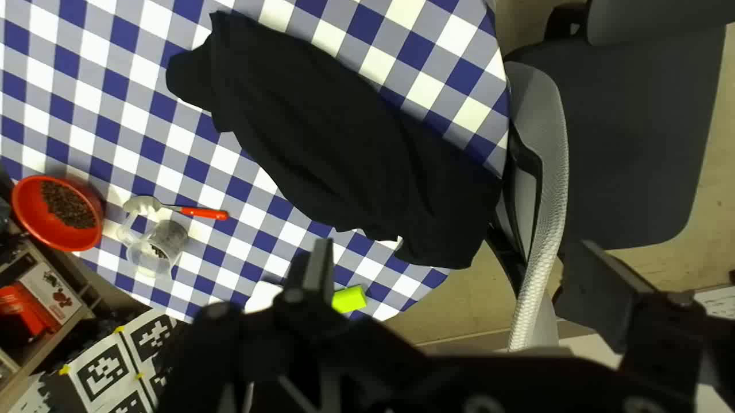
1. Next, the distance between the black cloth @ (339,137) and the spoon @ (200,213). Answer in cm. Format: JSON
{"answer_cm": 31.7}
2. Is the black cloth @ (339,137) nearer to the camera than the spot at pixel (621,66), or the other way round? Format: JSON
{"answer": "black cloth @ (339,137)"}
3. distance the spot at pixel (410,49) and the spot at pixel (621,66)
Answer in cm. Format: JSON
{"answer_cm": 48.3}
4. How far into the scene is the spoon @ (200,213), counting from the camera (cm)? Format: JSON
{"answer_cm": 77.1}
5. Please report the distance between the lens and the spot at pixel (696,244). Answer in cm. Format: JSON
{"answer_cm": 159.2}
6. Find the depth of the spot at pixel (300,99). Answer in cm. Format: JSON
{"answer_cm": 61.9}
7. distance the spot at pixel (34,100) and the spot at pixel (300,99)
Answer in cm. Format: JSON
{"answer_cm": 46.9}
